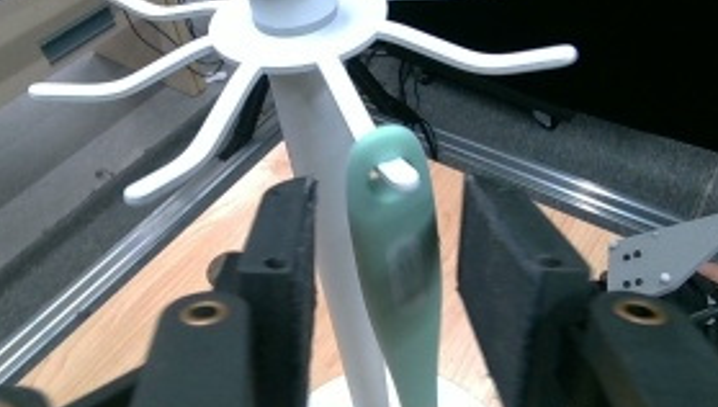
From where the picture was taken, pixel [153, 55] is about 175.2 centimeters away.
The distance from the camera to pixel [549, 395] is 8.3 centimeters.
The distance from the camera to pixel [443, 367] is 50.3 centimeters.
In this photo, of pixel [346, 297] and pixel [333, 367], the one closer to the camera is pixel [346, 297].
